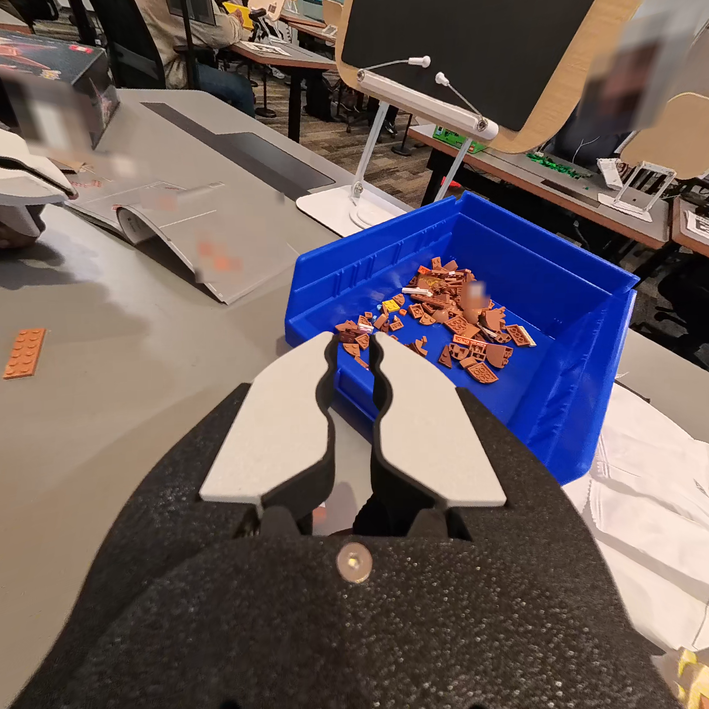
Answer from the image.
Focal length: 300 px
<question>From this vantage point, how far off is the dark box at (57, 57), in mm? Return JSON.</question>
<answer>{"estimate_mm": 461}</answer>
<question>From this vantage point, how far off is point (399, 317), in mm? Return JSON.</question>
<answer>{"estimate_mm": 347}</answer>
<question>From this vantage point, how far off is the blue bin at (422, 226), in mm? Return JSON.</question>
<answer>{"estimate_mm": 328}</answer>
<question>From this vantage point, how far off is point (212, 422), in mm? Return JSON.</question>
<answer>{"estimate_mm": 81}</answer>
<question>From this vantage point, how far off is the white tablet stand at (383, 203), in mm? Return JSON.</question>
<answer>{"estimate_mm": 536}</answer>
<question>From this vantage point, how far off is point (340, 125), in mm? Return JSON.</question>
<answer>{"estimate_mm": 3753}</answer>
